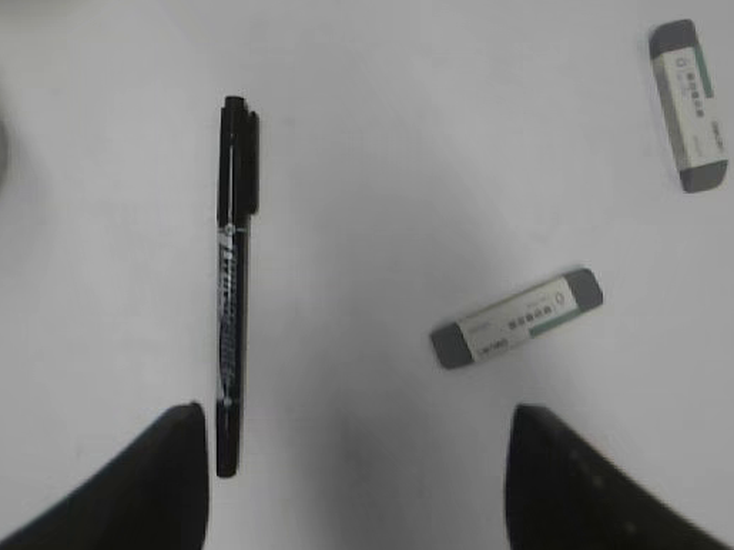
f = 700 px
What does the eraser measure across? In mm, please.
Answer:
Approximately 17 mm
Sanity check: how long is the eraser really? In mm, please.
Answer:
Approximately 67 mm
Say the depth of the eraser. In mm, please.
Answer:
Approximately 264 mm
